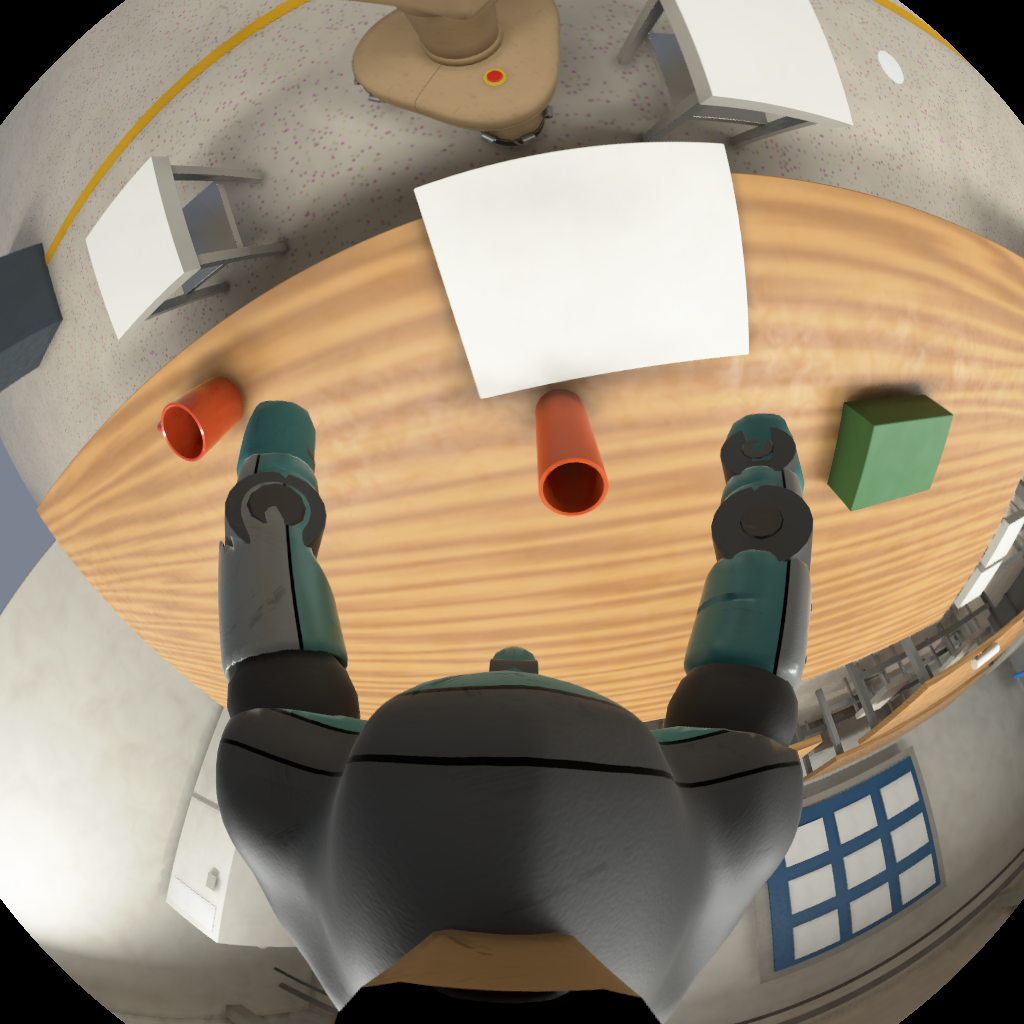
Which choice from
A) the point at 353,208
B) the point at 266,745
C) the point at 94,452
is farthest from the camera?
the point at 353,208

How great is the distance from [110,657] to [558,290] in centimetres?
419.2

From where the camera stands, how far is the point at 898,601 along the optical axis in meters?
0.565

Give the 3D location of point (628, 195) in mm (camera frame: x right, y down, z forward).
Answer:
(91, -248, 222)

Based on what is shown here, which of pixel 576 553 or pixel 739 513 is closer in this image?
pixel 739 513

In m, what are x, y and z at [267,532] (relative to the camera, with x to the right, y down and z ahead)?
(-0.047, 0.004, 0.064)

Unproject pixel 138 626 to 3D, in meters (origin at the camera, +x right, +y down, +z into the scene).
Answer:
(-1.179, 0.361, 0.774)

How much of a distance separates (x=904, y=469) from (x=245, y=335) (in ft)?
2.545

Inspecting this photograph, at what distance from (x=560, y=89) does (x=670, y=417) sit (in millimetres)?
1057

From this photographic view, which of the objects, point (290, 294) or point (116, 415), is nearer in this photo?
point (290, 294)

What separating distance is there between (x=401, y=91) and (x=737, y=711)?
104.7 cm

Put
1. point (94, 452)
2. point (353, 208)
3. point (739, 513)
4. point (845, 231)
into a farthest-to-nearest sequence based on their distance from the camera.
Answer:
point (353, 208)
point (94, 452)
point (845, 231)
point (739, 513)

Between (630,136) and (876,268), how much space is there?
34.55 inches

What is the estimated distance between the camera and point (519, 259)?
26.2 cm

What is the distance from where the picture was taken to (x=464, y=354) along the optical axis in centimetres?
32.9

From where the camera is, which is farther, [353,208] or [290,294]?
[353,208]

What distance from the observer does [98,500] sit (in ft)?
1.500

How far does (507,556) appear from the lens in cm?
48.3

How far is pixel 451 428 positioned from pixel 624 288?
21.0 cm

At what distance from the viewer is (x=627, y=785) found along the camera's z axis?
2.6 cm

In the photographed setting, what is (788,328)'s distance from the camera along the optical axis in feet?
0.933

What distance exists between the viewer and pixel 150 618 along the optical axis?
2.356ft

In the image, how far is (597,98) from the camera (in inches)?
23.17
